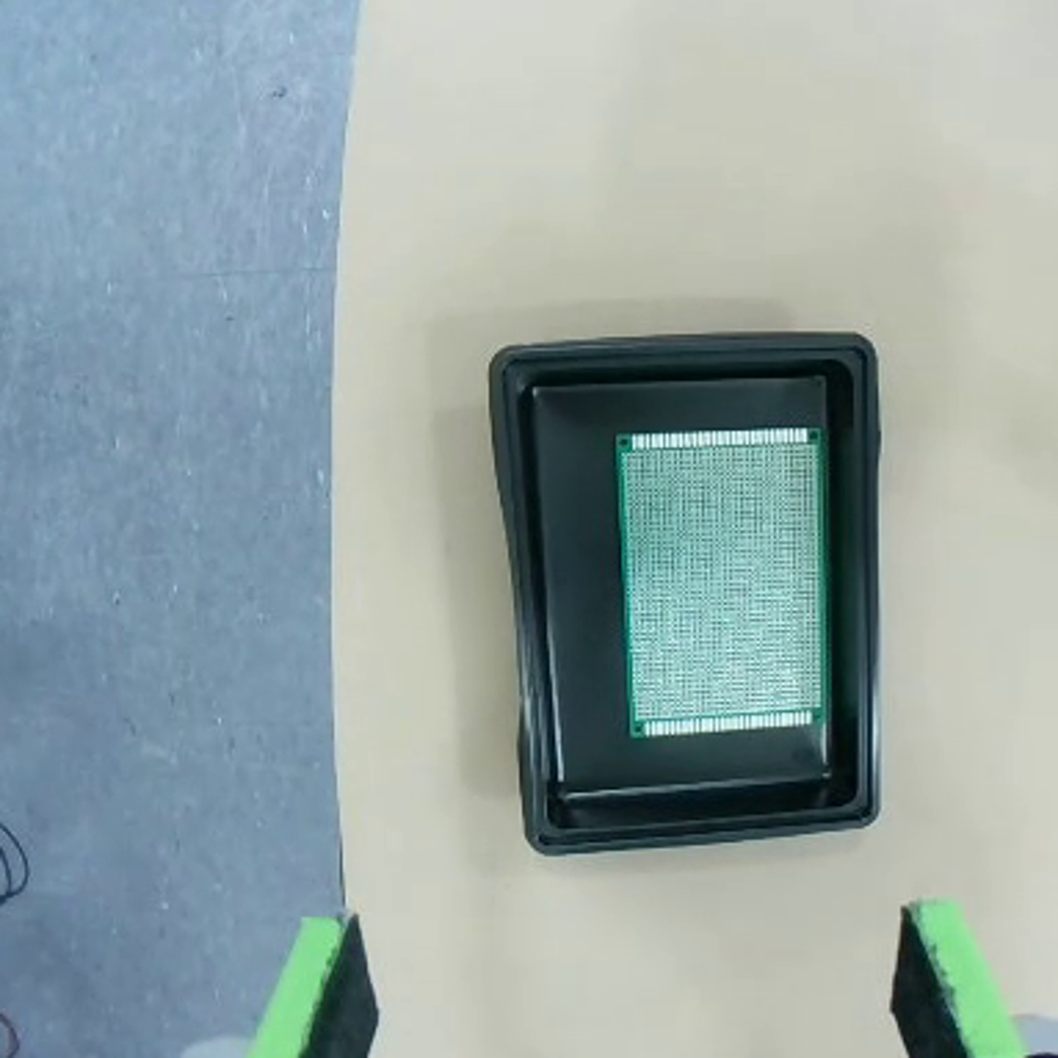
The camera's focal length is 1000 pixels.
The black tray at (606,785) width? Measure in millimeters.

131 millimeters

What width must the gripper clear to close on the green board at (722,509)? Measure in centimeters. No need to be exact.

8 centimeters

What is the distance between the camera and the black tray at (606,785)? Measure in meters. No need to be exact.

0.40 meters

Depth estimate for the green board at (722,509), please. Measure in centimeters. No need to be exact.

38 centimeters

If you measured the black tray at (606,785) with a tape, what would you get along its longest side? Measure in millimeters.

190 millimeters

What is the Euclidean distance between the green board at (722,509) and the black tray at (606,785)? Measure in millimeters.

120 millimeters

